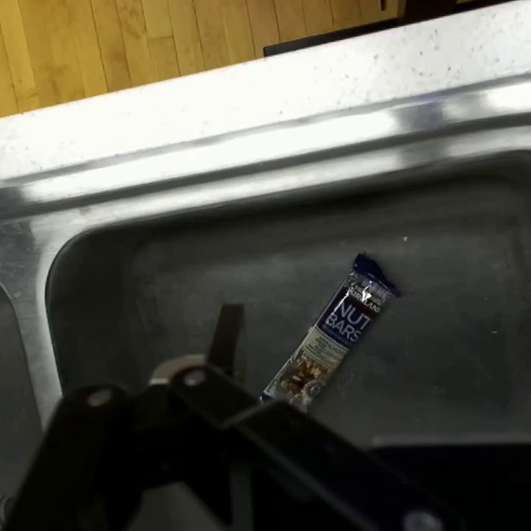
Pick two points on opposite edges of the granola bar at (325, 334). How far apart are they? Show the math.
Physical span ≈ 3.7 cm
Edges: (312, 325), (349, 351)
Span in pixels = √((349 − 312)² + (351 − 325)²) = 45 px
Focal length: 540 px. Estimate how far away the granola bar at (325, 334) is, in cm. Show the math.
Distance = focal length × physical span / span in pixels = 540 × 3.7 / 45 = 44.4 cm
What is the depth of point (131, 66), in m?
1.23
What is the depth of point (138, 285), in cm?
46.7
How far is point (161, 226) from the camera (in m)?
0.41
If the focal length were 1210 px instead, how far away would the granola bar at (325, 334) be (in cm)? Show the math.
Distance = focal length × physical span / span in pixels = 1210 × 3.7 / 45 = 99.5 cm
